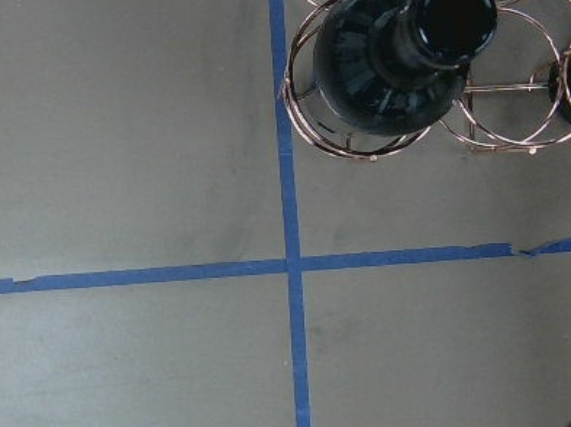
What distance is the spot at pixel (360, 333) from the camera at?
Looking through the camera, the spot at pixel (360, 333) is about 47.1 centimetres away.
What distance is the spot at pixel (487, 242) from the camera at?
Looking through the camera, the spot at pixel (487, 242) is about 46.8 centimetres away.
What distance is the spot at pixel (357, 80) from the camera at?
Looking through the camera, the spot at pixel (357, 80) is about 28.7 centimetres away.
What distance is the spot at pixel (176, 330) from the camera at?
Looking through the camera, the spot at pixel (176, 330) is about 46.8 centimetres away.
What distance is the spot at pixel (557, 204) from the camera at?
Looking through the camera, the spot at pixel (557, 204) is about 46.7 centimetres away.
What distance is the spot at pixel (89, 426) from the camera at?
Looking through the camera, the spot at pixel (89, 426) is about 47.1 centimetres away.
